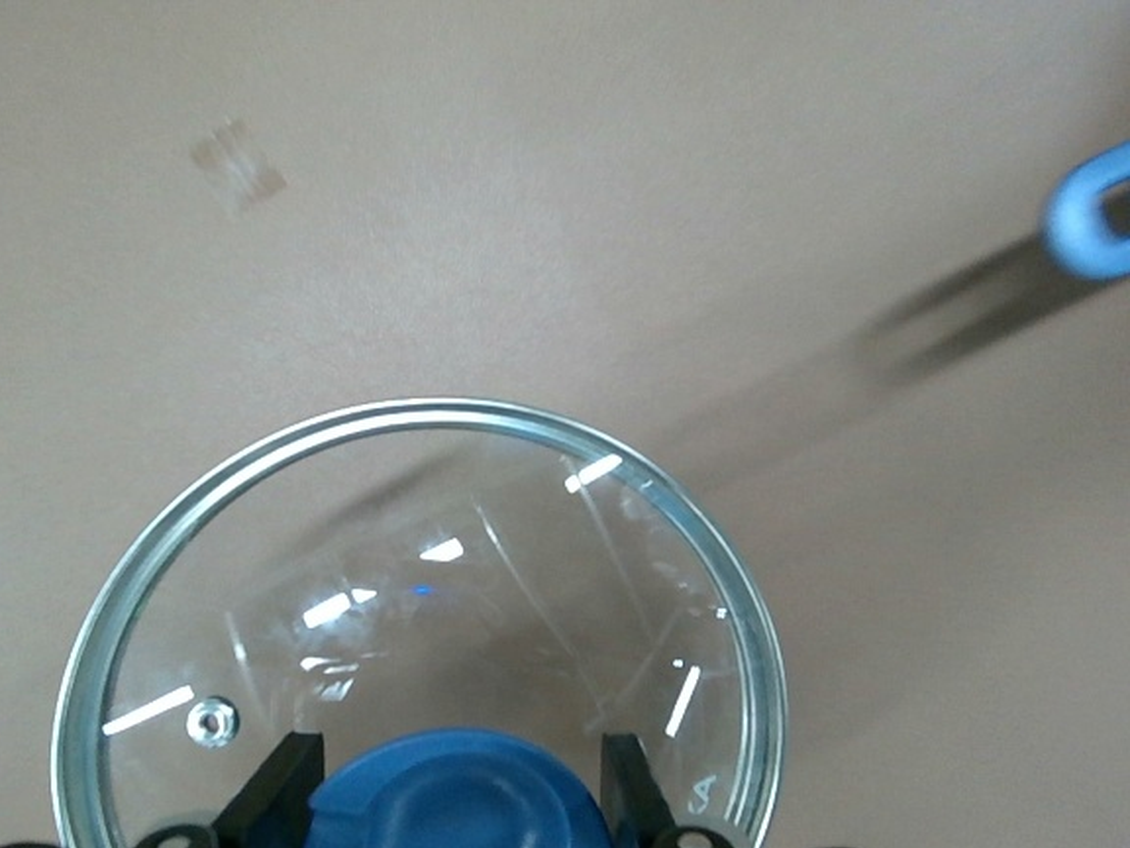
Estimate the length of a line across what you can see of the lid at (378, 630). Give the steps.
Physical span ≈ 16.4 cm
Endpoints: (79, 638), (767, 620)
Span in pixels = sqrt((767 - 79)^2 + (638 - 620)^2) = 688 px
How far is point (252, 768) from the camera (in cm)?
26.4
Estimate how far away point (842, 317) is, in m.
0.278
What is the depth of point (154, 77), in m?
0.261
